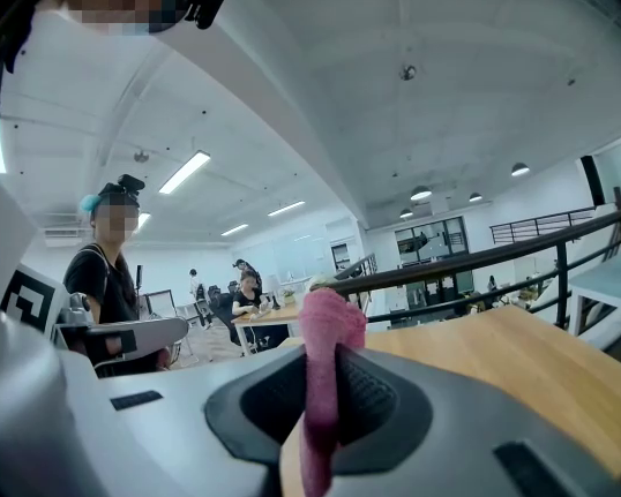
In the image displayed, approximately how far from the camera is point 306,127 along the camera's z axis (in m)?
1.232

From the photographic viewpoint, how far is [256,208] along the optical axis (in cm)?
557.1

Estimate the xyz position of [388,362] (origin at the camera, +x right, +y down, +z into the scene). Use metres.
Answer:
(0.037, 0.055, 0.069)

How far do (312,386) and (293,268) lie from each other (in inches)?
219.09

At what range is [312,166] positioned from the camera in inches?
70.77

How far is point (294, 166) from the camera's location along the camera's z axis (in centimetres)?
400.9

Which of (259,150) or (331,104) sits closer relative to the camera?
(331,104)

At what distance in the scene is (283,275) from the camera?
5.657m

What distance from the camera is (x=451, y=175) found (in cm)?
430.6

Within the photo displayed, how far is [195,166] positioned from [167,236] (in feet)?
12.104

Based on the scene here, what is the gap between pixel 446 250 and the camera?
496.8 centimetres

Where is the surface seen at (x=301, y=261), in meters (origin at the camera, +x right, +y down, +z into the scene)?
(-0.279, 0.405, 5.551)

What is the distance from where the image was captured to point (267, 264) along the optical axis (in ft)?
19.146

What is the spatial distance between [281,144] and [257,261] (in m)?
3.897

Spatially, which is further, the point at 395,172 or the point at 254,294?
the point at 395,172

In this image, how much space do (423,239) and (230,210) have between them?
657.0 centimetres

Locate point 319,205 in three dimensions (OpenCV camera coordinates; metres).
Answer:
(0.275, -1.394, 5.568)

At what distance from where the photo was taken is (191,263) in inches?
196.24

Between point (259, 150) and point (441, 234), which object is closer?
point (259, 150)

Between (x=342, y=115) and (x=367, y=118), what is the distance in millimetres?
444

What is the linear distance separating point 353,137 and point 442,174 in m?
3.478

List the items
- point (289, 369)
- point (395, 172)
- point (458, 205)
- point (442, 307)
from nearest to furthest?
point (289, 369) → point (442, 307) → point (395, 172) → point (458, 205)

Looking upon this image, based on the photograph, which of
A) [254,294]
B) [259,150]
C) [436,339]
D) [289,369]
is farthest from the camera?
[259,150]
